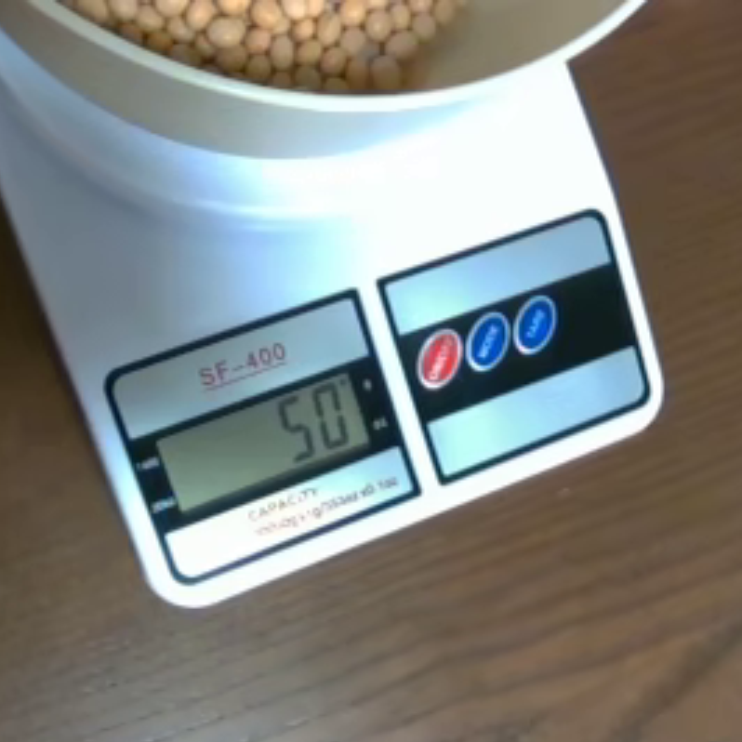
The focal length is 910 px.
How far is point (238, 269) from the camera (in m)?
0.221
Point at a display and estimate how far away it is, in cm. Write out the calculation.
Position in the image: (283, 433)
Opposite edges: (167, 477), (358, 407)
Size in the image = √((358 − 167)² + (477 − 407)²) = 203 px
Actual size ≈ 5.1 cm
Distance = focal length × actual size / size in the image = 910 × 5.1 / 203 = 22.9 cm
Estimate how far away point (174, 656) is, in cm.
23.6
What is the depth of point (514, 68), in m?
0.154
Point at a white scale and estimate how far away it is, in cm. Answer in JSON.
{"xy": [352, 333], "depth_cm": 22.8}
